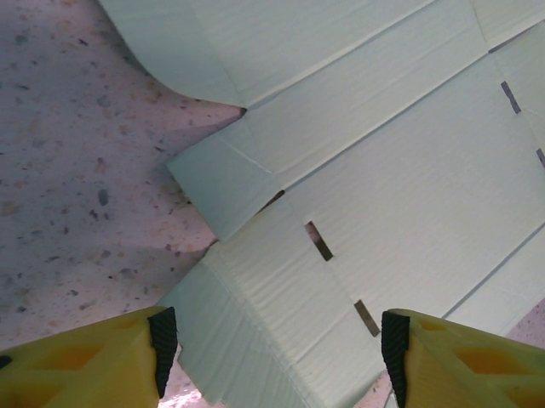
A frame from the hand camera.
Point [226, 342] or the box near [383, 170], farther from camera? My answer is the box near [383, 170].
